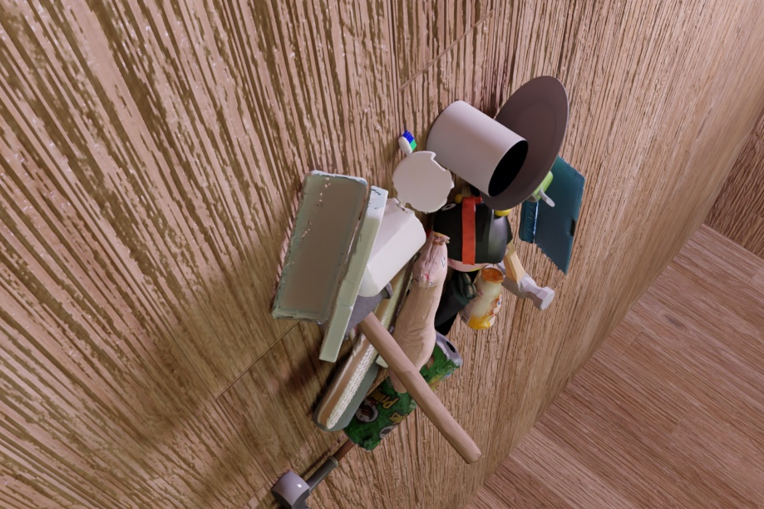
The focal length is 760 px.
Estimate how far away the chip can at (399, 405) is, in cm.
123.8
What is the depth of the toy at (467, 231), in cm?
105.1
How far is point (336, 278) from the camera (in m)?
0.766
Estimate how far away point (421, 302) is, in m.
1.048
